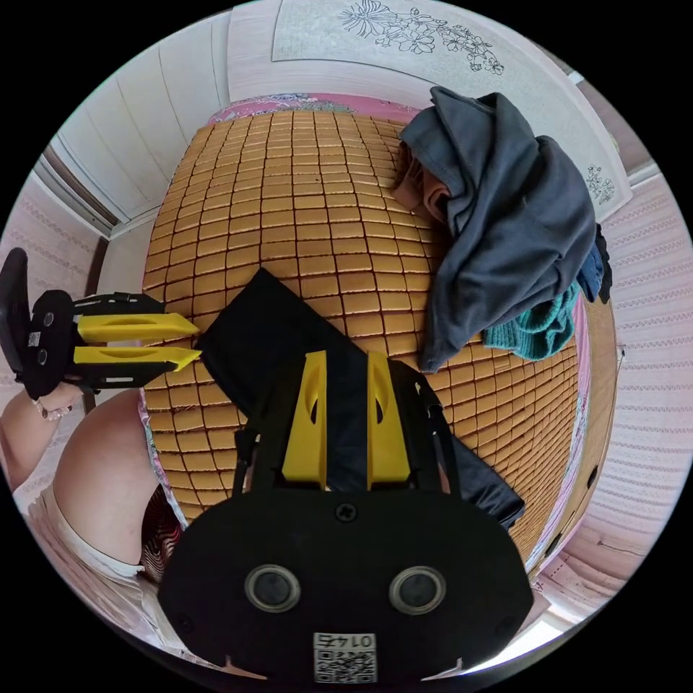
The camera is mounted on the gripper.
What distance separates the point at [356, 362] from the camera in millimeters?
198
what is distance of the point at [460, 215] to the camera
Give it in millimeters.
151
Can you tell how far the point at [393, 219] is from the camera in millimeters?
219
